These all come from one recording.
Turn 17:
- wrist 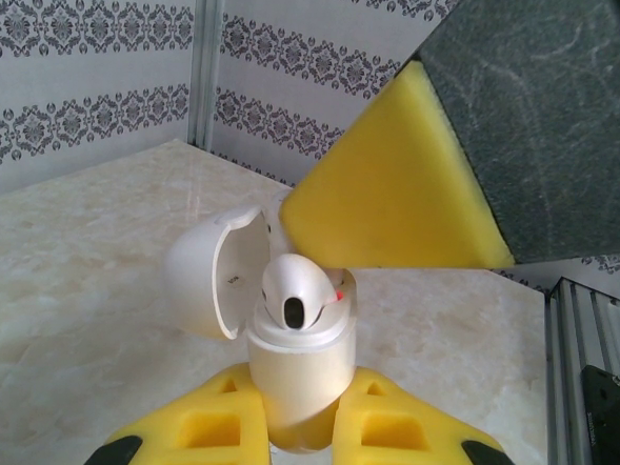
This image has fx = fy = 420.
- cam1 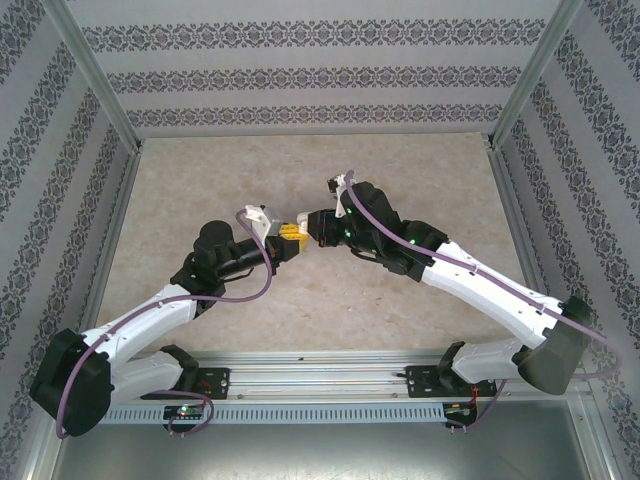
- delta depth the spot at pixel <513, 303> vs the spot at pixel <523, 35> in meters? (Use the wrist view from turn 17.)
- Depth difference is 0.532 m.
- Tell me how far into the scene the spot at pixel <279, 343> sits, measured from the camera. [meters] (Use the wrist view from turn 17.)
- Estimated at 0.071 m.
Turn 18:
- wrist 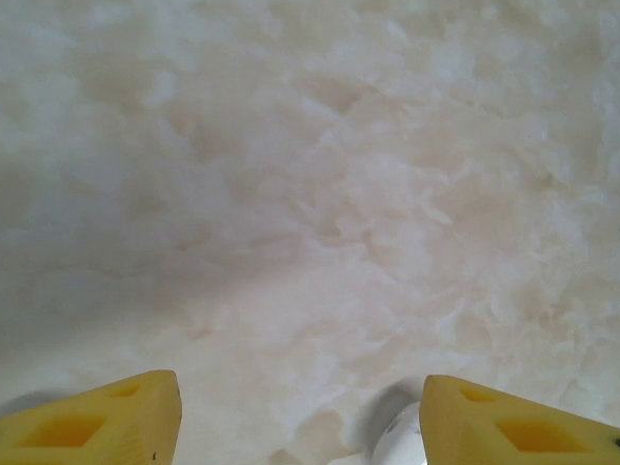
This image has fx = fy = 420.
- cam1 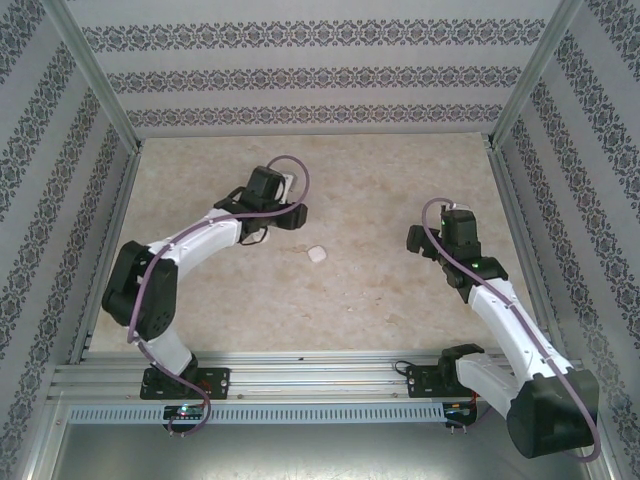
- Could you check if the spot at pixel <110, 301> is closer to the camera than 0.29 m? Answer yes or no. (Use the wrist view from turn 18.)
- yes
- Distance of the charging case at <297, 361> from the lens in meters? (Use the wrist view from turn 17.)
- 0.070 m or so.
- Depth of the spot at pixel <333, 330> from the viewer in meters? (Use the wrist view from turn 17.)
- That's 0.072 m.
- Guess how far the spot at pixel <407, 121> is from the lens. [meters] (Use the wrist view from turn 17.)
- It's 0.061 m away.
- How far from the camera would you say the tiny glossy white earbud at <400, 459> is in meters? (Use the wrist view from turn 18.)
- Close to 0.204 m.
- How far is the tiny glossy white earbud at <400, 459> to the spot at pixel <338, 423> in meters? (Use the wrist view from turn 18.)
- 0.036 m
